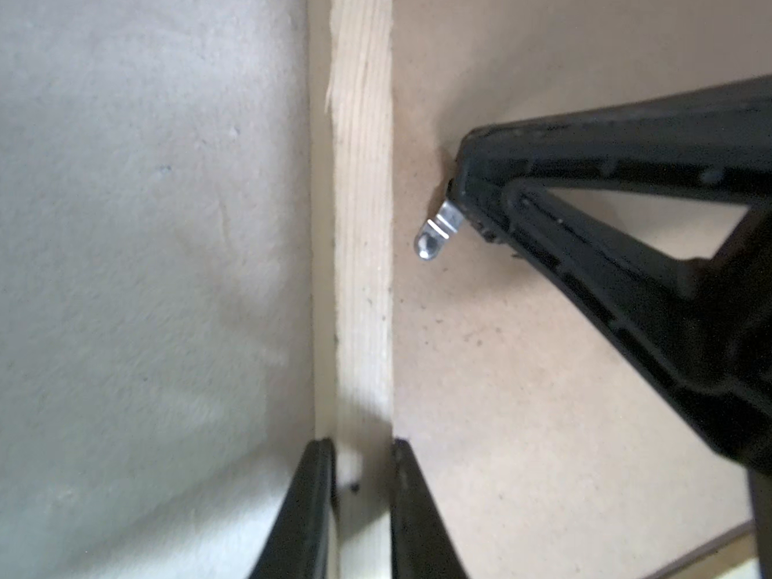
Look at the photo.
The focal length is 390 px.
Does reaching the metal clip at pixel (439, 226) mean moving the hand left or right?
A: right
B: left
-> A
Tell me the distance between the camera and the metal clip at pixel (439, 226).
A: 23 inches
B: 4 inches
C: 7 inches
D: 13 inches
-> B
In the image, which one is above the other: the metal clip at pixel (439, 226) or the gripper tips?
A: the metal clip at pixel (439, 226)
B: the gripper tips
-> A
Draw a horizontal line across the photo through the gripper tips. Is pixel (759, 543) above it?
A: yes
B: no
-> B
